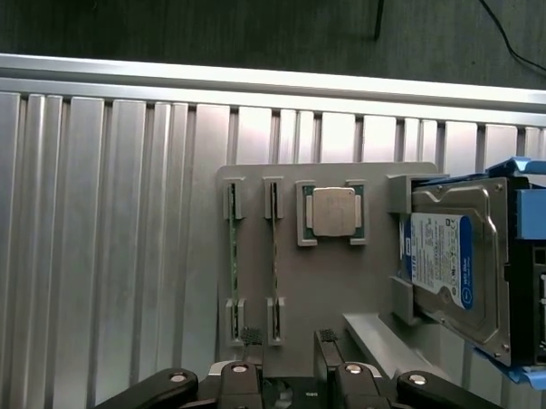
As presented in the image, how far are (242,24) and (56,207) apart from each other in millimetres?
1049

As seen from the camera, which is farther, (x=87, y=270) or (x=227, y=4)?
(x=227, y=4)

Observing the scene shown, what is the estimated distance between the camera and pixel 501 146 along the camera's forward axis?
345 millimetres

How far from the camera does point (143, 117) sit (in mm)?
338

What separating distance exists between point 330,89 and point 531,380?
0.880 feet

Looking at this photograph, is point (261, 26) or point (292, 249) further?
point (261, 26)

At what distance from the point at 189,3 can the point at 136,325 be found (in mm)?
1167

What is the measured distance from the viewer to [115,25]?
117.0 cm

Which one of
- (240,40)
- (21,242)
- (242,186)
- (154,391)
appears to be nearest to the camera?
(154,391)

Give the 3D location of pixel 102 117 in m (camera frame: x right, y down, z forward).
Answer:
(-0.162, -0.083, 0.337)

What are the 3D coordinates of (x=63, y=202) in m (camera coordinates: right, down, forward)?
(-0.198, -0.002, 0.334)

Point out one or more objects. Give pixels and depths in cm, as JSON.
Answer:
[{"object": "blue-labelled hard drive", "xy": [457, 274], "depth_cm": 23.0}, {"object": "small square silver processor", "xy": [332, 213], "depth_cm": 31.6}, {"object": "grey holder plate", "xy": [345, 283], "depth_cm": 33.1}, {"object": "ribbed metal table", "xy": [92, 238], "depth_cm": 33.4}]

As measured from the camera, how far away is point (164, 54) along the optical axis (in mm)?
1169

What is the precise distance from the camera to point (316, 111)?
34.2 centimetres

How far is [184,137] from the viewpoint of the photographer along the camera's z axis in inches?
13.35

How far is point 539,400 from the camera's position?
34.6cm

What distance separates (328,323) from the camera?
0.33 metres

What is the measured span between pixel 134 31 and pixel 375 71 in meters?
0.81
